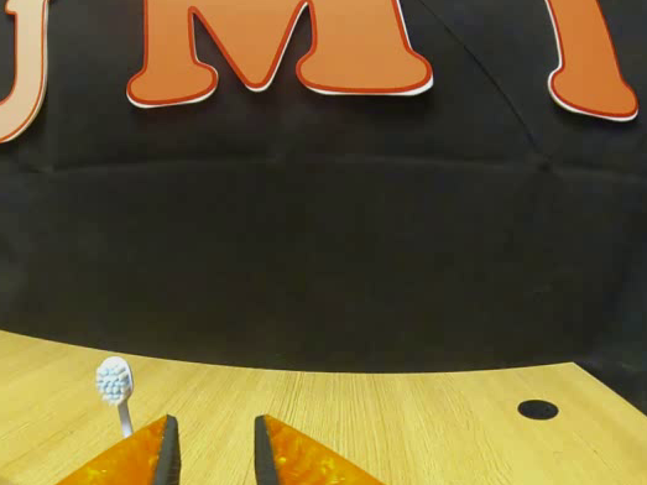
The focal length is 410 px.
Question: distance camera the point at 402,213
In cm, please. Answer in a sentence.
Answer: It's about 47.2 cm away.

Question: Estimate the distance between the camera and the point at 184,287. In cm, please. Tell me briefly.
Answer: Approximately 52.6 cm.

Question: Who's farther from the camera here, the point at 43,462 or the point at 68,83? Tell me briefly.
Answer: Looks like the point at 68,83.

